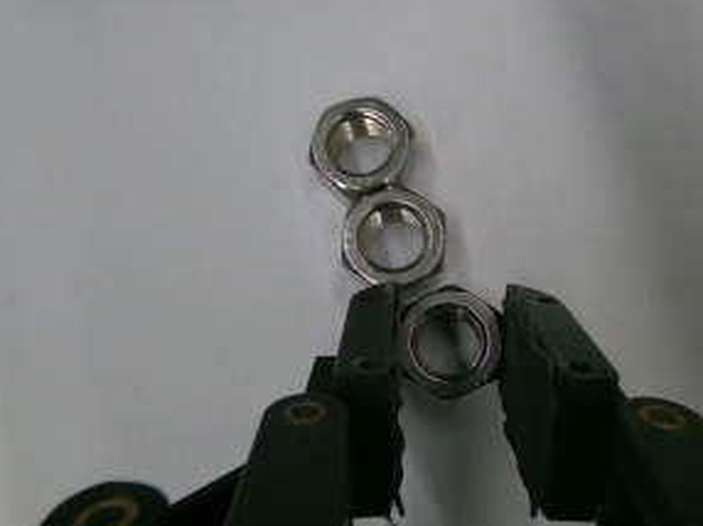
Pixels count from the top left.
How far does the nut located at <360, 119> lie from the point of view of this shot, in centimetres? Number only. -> 11.8
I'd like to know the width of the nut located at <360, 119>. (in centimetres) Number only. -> 2.1
